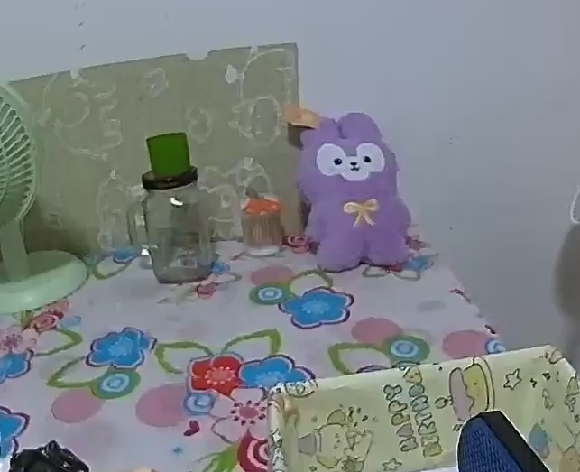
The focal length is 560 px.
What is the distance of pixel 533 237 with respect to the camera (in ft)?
2.91

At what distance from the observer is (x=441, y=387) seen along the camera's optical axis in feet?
1.12

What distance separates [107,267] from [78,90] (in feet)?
0.87

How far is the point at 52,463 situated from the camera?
12.62 inches

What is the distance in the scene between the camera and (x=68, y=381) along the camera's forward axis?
1.680ft

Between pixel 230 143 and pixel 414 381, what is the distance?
53.9 cm

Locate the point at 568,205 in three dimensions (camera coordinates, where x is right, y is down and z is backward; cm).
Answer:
(48.2, -5.5, -87.2)

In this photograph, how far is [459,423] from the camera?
0.35m

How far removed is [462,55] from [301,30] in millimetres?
243

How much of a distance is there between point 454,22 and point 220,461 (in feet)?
2.22

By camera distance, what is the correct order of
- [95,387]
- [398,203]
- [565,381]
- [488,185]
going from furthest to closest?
[488,185] > [398,203] > [95,387] > [565,381]

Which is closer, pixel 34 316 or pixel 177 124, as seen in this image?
pixel 34 316

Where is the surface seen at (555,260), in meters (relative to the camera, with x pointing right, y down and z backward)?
(0.471, 0.039, -0.906)

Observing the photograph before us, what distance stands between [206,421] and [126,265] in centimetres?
38.6

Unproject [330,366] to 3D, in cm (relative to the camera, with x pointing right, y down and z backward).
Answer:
(3.9, 12.3, -51.5)

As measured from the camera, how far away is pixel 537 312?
3.084 feet

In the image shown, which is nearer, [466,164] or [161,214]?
[161,214]

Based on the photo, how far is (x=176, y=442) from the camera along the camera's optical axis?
42.5 centimetres

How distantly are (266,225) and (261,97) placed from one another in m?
0.18

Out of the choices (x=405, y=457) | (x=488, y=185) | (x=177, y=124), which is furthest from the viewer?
(x=488, y=185)

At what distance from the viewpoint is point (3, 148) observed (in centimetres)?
55.9

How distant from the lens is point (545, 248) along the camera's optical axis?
897 millimetres

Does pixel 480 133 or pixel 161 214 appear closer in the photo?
pixel 161 214
